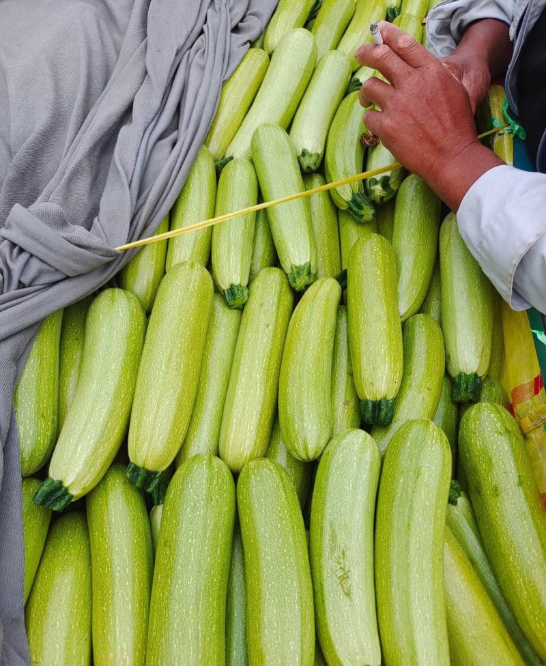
What's the z-distance of the zucchini seen at 168,374 from the camera?
[1] 57.0 in
[2] 13.3 in
[3] 27.5 in
Answer:
[3]
i need the depth for point 411,331
[1] 29.8 in
[2] 18.4 in
Answer:
[1]
Depth estimate for point 304,477, please.
[1] 48.9 in
[2] 28.3 in
Answer:
[2]
What's the 3D distance the zucchini seen at 168,374 to point 502,529?
[1] 12.4 in
[2] 7.1 in
Answer:
[1]
Looking at this photo, what's the depth of point 152,99?
[1] 23.5 in
[2] 34.6 in
Answer:
[2]
